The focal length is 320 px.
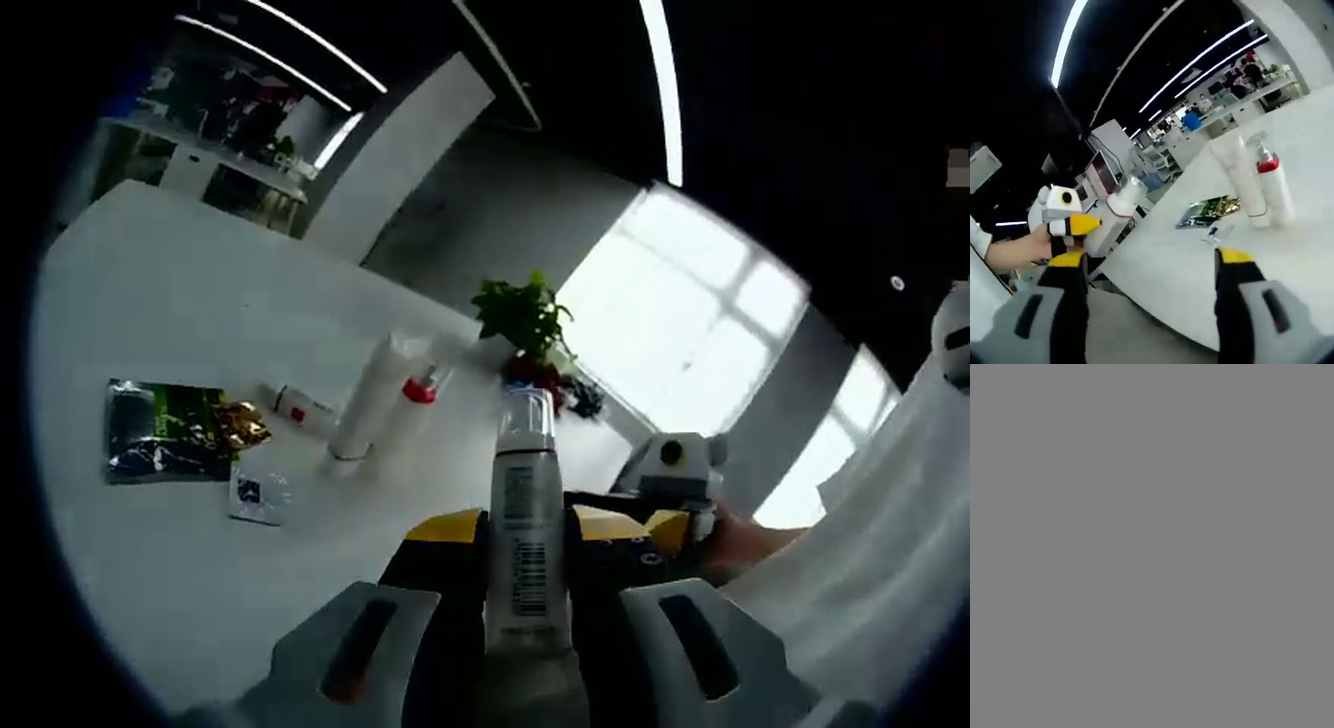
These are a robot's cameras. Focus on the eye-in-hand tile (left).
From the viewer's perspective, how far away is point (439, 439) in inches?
20.50

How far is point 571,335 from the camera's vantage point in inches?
97.51

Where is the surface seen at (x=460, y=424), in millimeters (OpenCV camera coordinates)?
(-110, 100, 612)

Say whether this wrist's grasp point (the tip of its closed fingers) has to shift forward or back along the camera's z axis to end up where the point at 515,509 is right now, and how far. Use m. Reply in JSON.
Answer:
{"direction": "back", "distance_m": 0.020}

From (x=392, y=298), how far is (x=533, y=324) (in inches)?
20.19

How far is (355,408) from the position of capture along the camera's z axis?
0.885 feet

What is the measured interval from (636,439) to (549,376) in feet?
4.426

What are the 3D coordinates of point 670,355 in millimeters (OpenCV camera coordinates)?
(1137, -135, 2181)

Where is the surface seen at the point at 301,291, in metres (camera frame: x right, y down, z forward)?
(-0.481, -0.183, 0.581)

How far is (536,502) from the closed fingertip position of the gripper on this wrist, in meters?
0.022

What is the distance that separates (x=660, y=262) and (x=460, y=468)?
237.1cm

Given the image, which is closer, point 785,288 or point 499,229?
point 785,288

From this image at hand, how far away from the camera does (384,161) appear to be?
2.056m

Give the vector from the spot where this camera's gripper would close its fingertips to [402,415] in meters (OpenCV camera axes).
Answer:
(-0.115, -0.008, 0.190)

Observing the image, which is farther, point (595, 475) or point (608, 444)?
point (608, 444)

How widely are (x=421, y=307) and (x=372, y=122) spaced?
207.9cm

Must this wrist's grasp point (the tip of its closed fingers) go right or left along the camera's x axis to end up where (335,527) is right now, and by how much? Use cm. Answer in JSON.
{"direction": "left", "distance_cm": 16.8}

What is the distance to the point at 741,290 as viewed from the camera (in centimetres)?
196.1

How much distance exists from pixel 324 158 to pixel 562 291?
4.004m

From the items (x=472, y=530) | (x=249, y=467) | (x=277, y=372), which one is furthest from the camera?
(x=277, y=372)

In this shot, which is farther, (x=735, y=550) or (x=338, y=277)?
(x=338, y=277)

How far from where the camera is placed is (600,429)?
1.555 m

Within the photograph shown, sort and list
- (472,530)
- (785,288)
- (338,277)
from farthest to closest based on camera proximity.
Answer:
1. (785,288)
2. (338,277)
3. (472,530)

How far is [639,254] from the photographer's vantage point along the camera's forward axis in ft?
7.592

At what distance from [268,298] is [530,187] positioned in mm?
2792

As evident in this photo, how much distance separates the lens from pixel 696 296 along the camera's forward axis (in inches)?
83.47

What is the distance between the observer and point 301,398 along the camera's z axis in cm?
31.0
